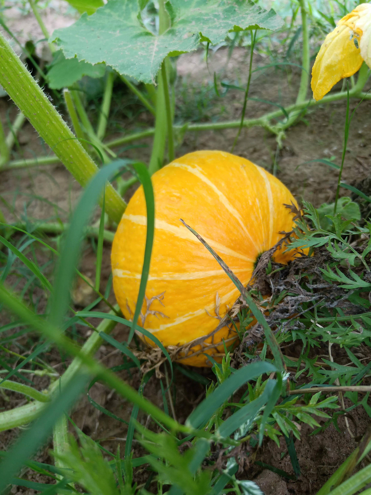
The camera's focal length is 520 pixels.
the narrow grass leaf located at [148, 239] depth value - 368 mm
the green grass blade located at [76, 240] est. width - 10 mm
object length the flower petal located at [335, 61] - 85 mm
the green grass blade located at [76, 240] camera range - 300 mm
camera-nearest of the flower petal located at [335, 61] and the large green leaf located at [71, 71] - the flower petal
